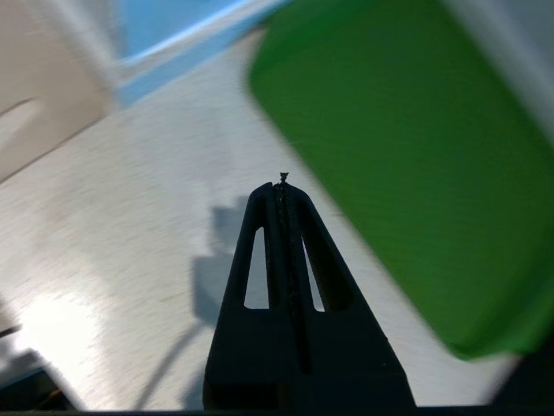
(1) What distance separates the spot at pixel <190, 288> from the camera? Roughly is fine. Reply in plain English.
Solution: The spot at pixel <190, 288> is at a depth of 33 centimetres.
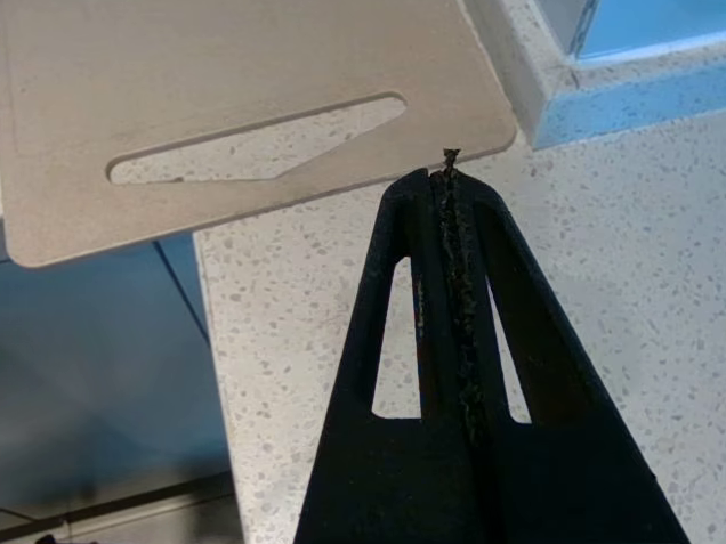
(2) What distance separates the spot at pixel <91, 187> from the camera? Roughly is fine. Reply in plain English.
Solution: The spot at pixel <91, 187> is at a depth of 37 centimetres.
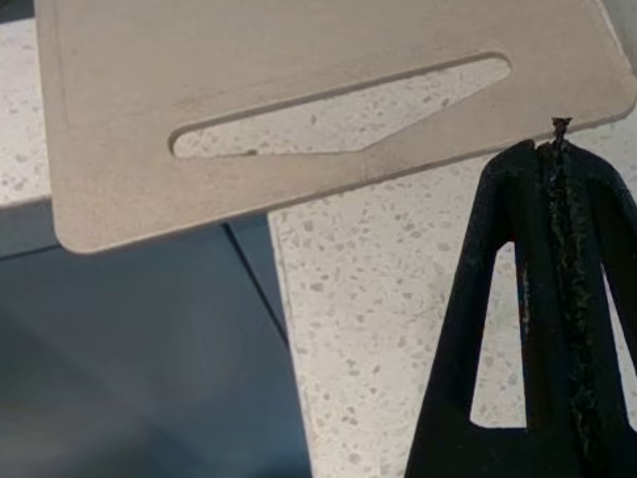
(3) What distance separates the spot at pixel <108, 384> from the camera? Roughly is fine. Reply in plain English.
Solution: The spot at pixel <108, 384> is at a depth of 62 centimetres.
